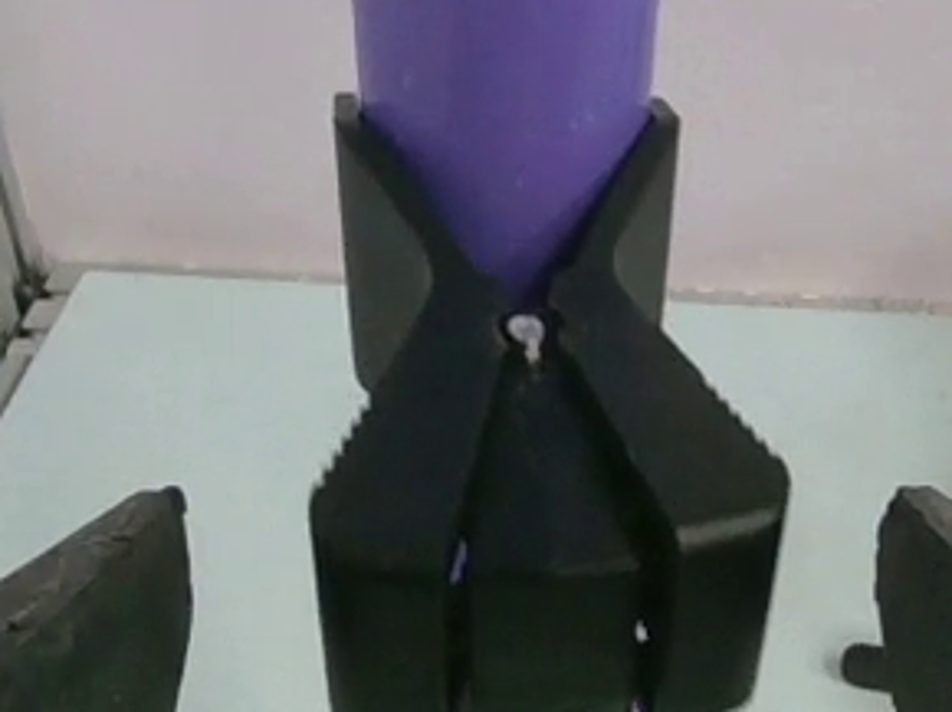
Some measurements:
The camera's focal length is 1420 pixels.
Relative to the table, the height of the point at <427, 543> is 304 millimetres.
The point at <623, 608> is 298 millimetres above the table.
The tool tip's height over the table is 276 millimetres.
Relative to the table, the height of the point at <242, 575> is 0 millimetres.
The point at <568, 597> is 299 millimetres above the table.
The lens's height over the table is 385 millimetres.
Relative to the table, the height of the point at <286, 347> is 0 millimetres.
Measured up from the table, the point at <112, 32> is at 110 millimetres.
